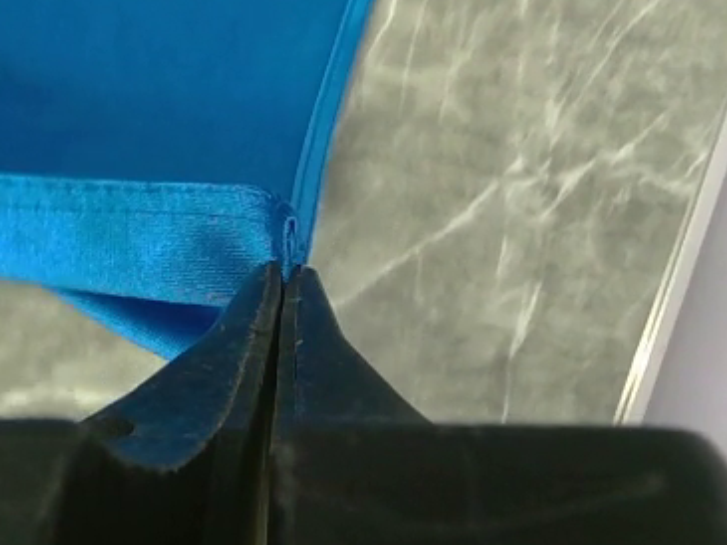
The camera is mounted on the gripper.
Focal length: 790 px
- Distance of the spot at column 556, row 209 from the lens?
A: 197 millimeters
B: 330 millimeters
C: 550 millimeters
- B
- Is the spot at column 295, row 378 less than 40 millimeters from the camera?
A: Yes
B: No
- B
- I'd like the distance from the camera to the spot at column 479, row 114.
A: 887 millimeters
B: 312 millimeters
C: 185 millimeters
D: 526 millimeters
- B
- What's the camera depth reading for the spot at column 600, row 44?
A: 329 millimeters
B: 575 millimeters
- A
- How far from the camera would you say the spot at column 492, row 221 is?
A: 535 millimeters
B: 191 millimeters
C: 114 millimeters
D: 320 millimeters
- D
